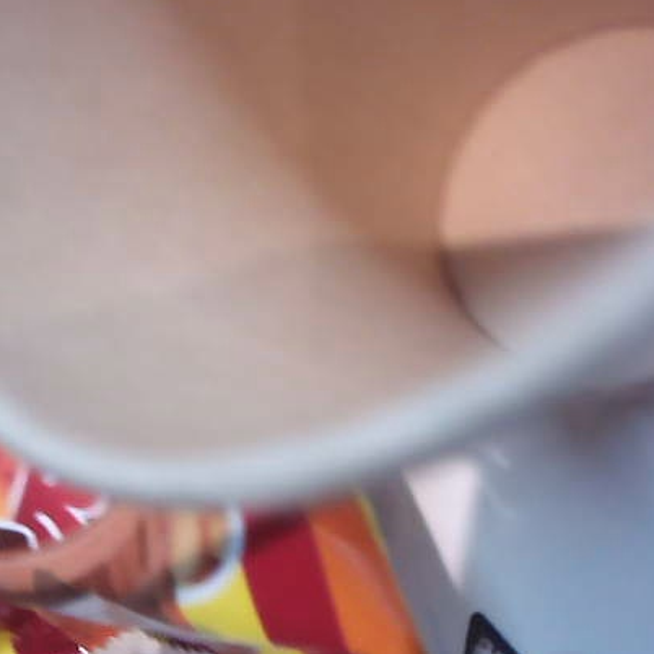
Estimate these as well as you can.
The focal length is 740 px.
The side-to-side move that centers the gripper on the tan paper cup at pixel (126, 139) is 0.8 cm to the left.
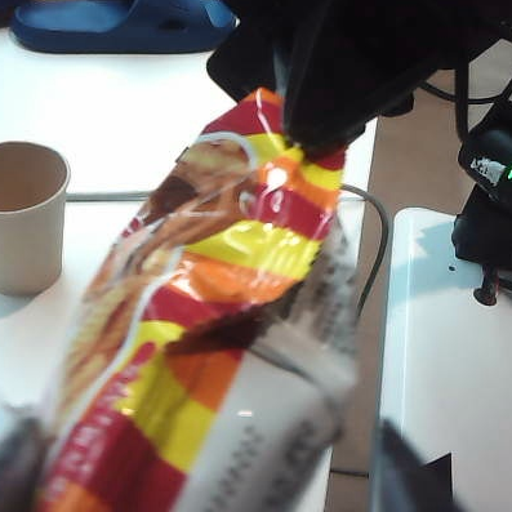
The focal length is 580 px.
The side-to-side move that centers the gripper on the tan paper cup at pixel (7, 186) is 17.7 cm to the left.
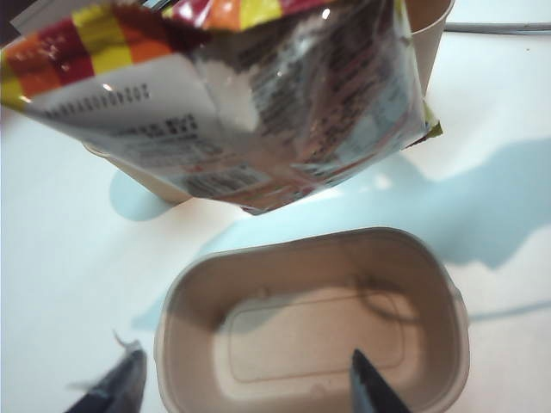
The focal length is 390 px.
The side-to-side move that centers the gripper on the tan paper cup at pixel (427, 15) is 12.1 cm to the right.
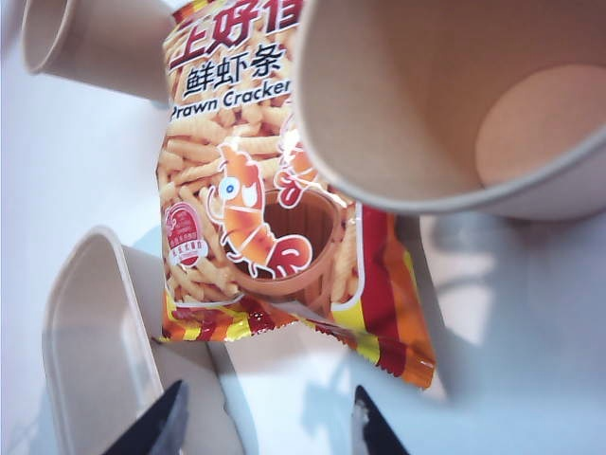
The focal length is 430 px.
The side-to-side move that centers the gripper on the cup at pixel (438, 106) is 5.0 cm to the right.
